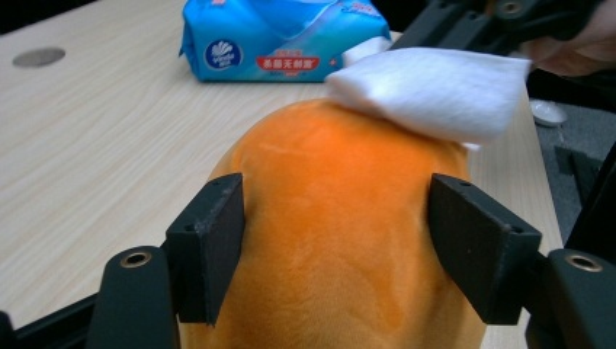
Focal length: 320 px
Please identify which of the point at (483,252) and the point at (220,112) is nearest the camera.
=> the point at (483,252)
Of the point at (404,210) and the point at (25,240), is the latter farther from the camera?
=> yes
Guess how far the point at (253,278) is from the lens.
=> about 8.1 cm
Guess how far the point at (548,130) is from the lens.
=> about 133.1 cm
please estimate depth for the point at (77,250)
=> about 18.7 cm
